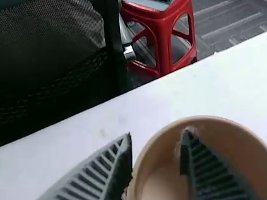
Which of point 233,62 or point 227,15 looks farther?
point 227,15

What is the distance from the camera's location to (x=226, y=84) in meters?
0.47

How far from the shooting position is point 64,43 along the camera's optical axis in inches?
23.94

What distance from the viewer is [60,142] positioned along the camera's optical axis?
0.47 m

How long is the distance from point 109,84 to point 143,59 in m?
0.88

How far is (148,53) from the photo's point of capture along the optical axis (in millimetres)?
1632

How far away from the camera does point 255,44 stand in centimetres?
51.3

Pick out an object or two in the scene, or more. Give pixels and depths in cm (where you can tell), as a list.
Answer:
- red stool (158, 30): 124.9 cm
- paper cup (262, 169)
- chair (29, 62): 60.8 cm

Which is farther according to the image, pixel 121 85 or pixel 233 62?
pixel 121 85

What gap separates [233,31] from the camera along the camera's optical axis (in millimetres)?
1695

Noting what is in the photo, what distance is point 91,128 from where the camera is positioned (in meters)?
0.47

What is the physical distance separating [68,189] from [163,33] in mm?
1216

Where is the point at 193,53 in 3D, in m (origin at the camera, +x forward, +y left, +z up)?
(1.476, -0.316, 0.246)

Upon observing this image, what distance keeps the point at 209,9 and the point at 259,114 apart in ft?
5.29

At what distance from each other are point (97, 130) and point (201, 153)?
0.37 m

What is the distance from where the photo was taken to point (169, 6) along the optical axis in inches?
48.07

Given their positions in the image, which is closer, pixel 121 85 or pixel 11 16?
pixel 11 16

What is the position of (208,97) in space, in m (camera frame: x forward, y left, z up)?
(0.463, -0.124, 0.005)
